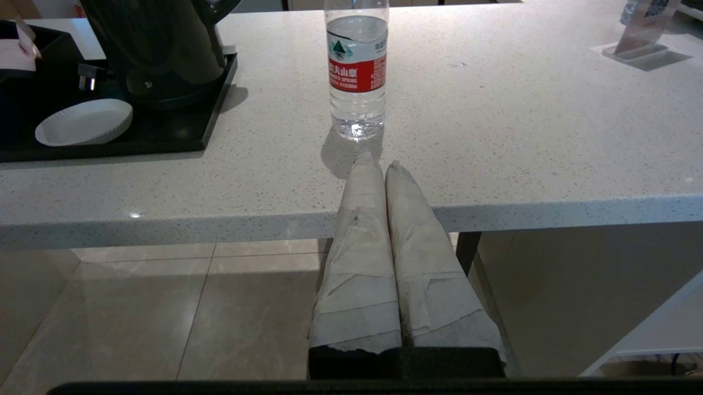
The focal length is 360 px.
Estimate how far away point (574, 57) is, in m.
0.51
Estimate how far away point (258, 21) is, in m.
0.64
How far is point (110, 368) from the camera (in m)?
1.09
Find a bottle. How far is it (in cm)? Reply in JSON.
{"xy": [355, 17], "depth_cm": 31.1}
